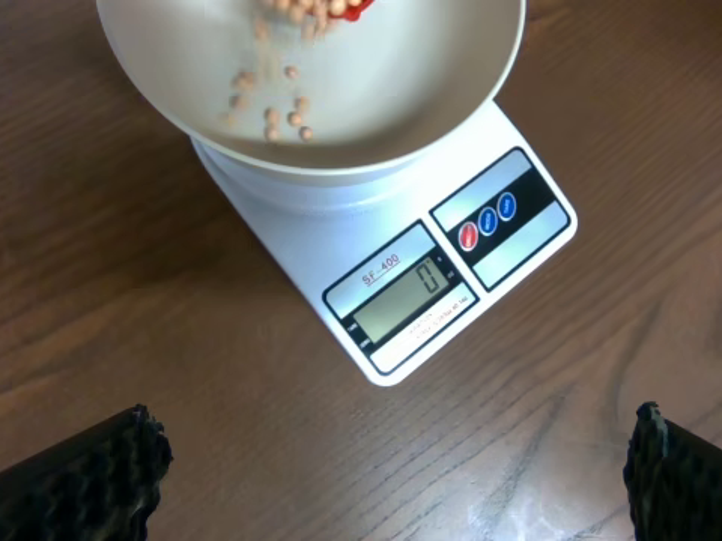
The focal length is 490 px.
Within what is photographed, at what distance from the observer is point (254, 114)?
245mm

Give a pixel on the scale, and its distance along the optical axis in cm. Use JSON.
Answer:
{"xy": [518, 256], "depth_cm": 26.8}

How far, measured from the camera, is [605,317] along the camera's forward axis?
280 mm

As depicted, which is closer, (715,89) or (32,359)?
(32,359)

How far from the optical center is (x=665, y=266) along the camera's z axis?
0.29m

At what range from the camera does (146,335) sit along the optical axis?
26.6 cm

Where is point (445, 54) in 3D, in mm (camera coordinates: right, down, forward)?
(44, -111, 247)

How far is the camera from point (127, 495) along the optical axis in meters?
0.09

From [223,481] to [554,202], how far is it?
0.770 ft

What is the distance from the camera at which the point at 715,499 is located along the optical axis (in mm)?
69

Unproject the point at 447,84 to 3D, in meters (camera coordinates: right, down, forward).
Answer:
(0.044, -0.093, 0.242)

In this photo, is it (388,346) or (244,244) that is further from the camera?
(244,244)

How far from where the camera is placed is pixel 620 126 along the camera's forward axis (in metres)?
0.30

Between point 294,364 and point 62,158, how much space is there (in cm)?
17.0

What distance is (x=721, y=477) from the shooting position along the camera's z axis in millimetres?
68

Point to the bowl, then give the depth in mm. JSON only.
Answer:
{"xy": [412, 90], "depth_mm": 252}

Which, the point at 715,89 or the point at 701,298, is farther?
the point at 715,89

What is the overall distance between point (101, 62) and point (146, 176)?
2.92 inches

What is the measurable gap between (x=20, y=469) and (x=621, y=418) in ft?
0.94
